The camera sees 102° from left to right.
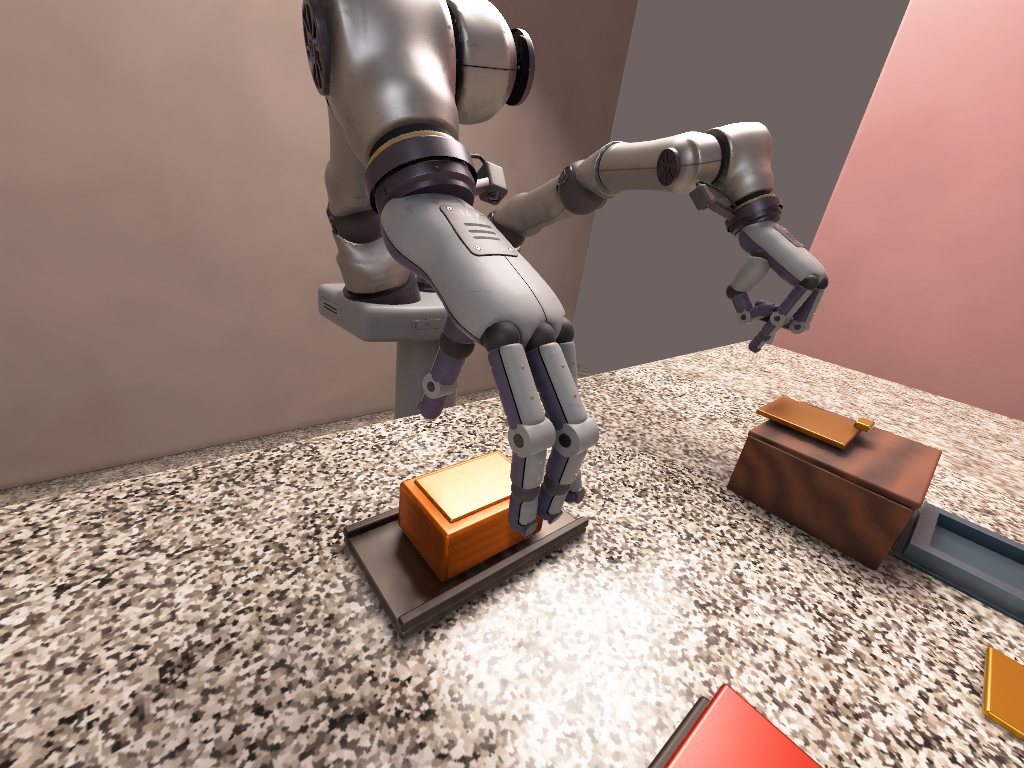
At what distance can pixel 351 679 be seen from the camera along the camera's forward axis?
23.8 centimetres

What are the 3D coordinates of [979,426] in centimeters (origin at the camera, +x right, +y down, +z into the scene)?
(89.8, 8.2, 80.0)

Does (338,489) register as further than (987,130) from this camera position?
No

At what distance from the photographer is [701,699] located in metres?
0.224

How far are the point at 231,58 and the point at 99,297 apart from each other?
0.834 m

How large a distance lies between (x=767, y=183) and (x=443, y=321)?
2.112 ft

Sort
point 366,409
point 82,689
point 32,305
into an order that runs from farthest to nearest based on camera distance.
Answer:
point 366,409 > point 32,305 > point 82,689

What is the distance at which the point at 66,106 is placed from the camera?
43.29 inches

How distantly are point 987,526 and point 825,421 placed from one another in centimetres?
23.0

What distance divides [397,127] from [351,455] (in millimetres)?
315

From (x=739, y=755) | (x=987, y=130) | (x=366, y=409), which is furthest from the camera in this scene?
(x=366, y=409)

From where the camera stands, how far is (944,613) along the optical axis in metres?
0.348

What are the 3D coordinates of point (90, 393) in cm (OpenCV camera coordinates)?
(-136.9, 3.1, 135.3)

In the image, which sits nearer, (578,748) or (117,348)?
(578,748)

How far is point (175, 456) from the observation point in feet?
5.165

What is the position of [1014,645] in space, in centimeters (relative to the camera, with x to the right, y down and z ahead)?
(39.5, 20.6, 32.7)

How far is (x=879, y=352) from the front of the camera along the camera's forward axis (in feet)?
4.337

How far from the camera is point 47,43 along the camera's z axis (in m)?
1.043

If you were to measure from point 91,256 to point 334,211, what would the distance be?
104.0 cm

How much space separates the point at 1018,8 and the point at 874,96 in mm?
281

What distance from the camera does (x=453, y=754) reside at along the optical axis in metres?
0.213

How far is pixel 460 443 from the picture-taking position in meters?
0.484

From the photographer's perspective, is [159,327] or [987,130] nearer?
[987,130]
